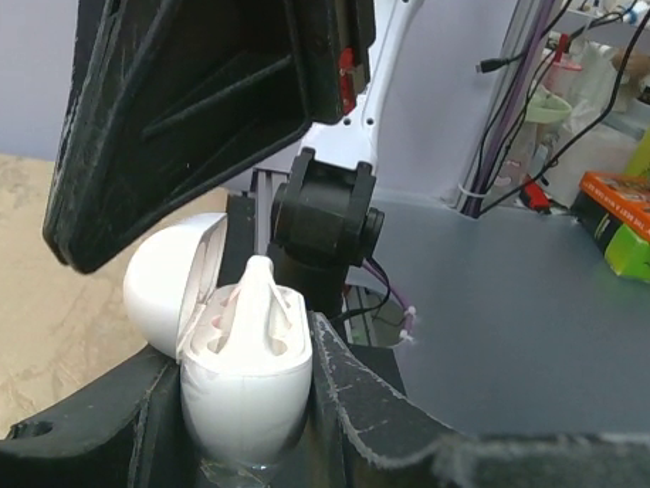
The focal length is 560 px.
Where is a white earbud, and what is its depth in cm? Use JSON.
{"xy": [259, 298], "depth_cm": 11.5}
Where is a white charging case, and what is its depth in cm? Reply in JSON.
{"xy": [244, 389], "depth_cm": 9.2}
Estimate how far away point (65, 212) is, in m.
0.133
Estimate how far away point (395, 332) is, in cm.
51.5
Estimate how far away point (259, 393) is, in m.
0.093
